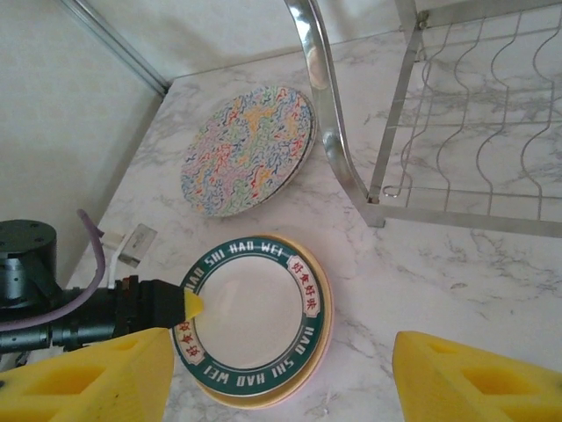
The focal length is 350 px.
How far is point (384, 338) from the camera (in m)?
0.35
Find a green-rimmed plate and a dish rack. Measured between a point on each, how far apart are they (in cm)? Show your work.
Green-rimmed plate: pixel (255, 336), depth ≈ 40.9 cm
Dish rack: pixel (469, 157), depth ≈ 39.4 cm
Offset in the image plane ≈ 32.4 cm
Depth offset = 40.9 - 39.4 = 1.5 cm
Total distance = √(offset in the image plane² + depth offset²) = √(32.4² + 1.5²) = 32.4 cm
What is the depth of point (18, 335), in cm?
30.4
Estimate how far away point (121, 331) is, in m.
0.32
